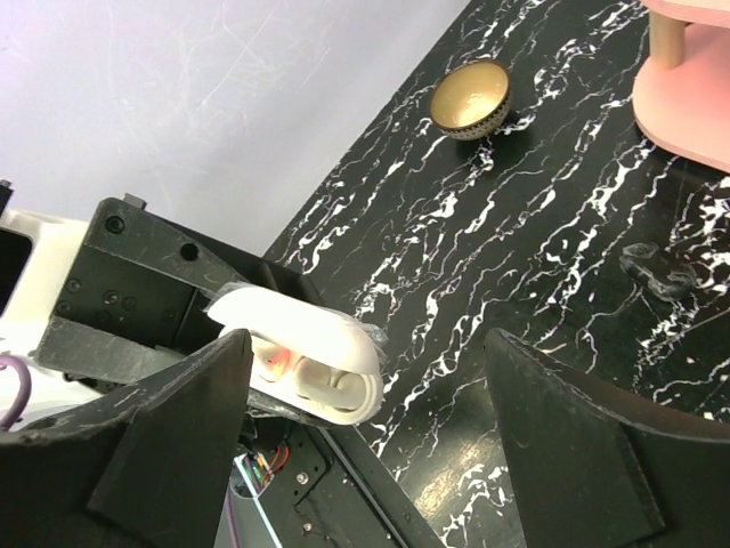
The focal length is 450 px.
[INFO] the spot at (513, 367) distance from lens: 11.7 centimeters
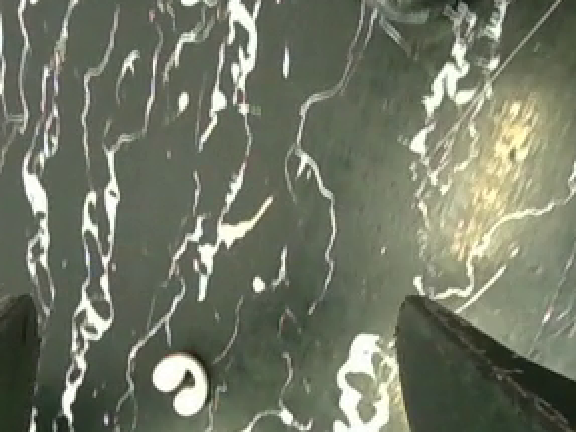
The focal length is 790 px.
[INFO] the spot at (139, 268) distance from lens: 38.6 centimeters
